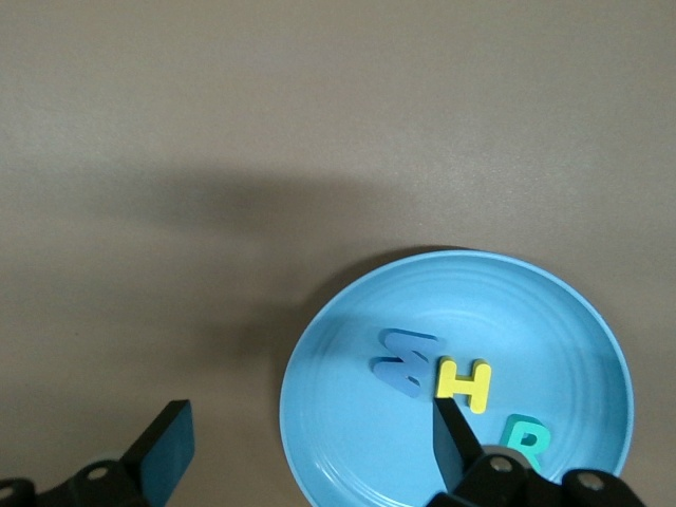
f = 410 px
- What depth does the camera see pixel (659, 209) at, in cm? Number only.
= 23.2
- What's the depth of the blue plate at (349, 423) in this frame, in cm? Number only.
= 25.2
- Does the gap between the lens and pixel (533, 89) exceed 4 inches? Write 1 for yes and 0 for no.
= 1
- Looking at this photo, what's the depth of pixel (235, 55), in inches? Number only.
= 9.1
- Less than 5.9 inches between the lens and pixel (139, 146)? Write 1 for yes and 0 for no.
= 0
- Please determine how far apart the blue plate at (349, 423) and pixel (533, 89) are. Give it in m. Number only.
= 0.223
